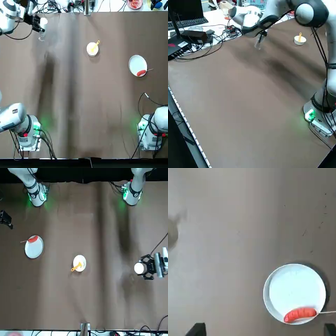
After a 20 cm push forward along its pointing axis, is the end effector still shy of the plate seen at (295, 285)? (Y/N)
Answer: Y.
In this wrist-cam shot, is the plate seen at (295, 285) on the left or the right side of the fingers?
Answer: Right.
